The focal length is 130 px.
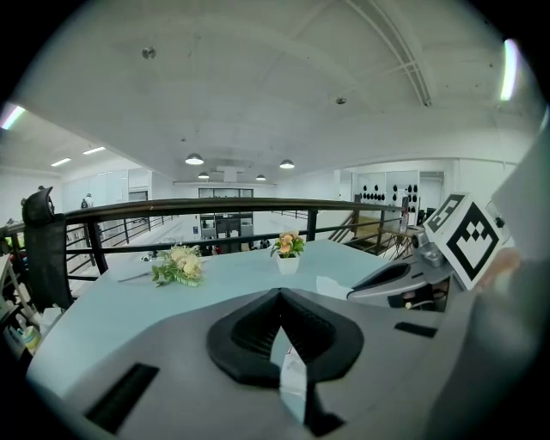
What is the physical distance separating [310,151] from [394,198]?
10.874 feet

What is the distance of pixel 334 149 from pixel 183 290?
4487mm

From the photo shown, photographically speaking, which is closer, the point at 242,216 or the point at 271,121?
the point at 271,121

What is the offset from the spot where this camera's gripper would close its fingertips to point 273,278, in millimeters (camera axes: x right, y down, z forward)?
(-19, 125, 290)

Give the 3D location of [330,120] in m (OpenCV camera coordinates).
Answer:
(1.478, -2.845, 2.909)

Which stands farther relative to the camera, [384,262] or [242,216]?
[242,216]

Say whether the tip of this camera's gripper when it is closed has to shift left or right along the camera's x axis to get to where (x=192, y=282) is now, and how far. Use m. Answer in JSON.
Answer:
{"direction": "left", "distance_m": 0.253}

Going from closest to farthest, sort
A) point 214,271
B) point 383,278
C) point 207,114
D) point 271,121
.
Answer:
point 383,278 → point 214,271 → point 207,114 → point 271,121

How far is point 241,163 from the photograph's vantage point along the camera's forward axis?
5481mm

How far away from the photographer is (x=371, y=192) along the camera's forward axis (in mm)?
4041

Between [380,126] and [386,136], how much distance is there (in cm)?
26.3

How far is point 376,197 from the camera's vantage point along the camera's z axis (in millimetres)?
3913

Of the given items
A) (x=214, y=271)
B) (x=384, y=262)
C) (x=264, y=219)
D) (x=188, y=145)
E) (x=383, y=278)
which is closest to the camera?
(x=383, y=278)

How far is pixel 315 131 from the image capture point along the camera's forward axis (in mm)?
3465

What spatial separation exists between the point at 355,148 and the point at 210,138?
440.5 cm

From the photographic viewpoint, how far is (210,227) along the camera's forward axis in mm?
6484

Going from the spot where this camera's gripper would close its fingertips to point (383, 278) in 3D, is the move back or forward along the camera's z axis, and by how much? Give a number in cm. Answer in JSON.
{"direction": "forward", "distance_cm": 3.8}

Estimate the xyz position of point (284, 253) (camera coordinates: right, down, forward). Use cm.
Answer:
(2.5, 9.7, 41.1)

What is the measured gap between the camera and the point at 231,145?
13.560 ft

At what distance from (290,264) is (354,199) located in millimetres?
4865

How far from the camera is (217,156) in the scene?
15.448 ft

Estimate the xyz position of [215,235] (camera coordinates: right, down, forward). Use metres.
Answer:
(-3.322, 0.697, 6.576)

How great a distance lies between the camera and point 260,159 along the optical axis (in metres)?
5.37

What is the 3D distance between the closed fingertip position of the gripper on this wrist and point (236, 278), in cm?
33.3

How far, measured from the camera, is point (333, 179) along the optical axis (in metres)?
4.11

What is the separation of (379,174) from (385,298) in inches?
212.95

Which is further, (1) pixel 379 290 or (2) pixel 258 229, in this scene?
(2) pixel 258 229
